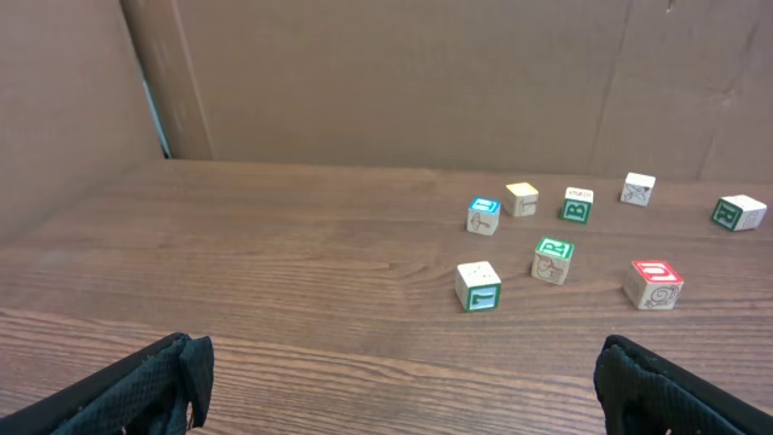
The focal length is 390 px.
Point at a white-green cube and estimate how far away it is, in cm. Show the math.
Location: (478, 284)
Edge pixels: (476, 263), (480, 310)
Size in pixels = sqrt((480 - 476)**2 + (310 - 263)**2) = 47 px
Real size ~ 4.1 cm
Distance = focal length * real size / size in pixels = 390 * 4.1 / 47 = 34.0 cm
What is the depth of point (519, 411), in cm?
26.3
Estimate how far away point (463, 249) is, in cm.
42.9
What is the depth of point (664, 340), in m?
0.31
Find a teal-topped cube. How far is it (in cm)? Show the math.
Location: (577, 198)
Edge pixels: (573, 222), (581, 189)
Size in pixels = sqrt((581 - 573)**2 + (222 - 189)**2) = 34 px
Real size ~ 4.0 cm
Distance = focal length * real size / size in pixels = 390 * 4.0 / 34 = 45.9 cm
